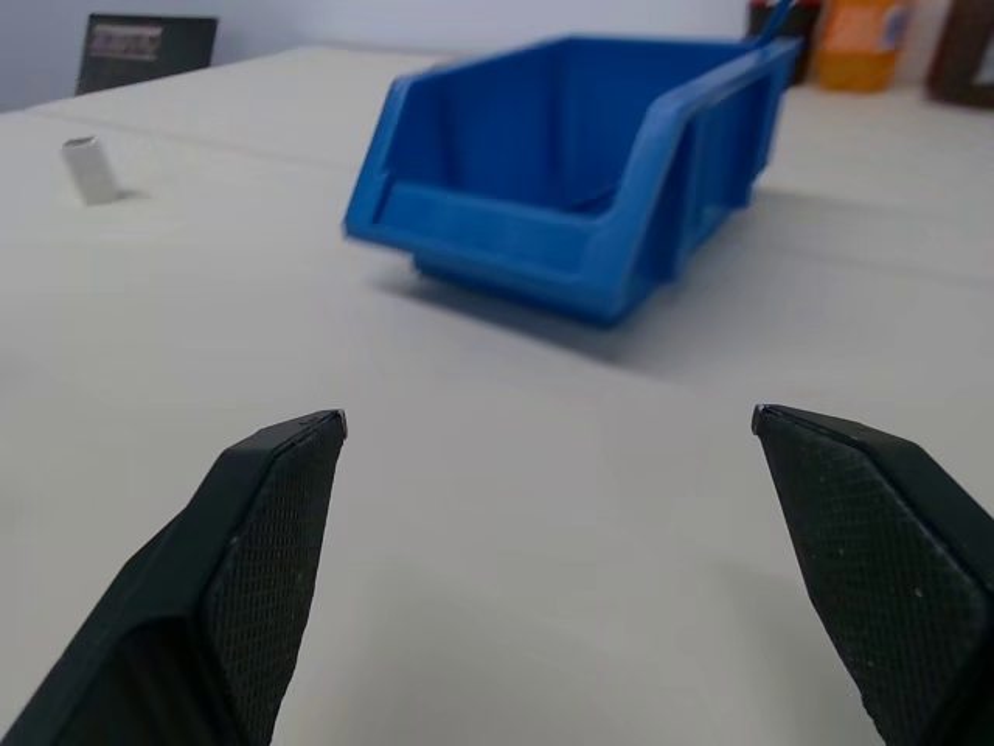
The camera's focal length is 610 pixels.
What is the depth value of the bin (cm)? Leave out the unit.

33.5

Is the coupler more than 5 cm in width? True or false?

false

how far away is the bin from the coupler
Give it in cm. Leave out the unit.

28.1

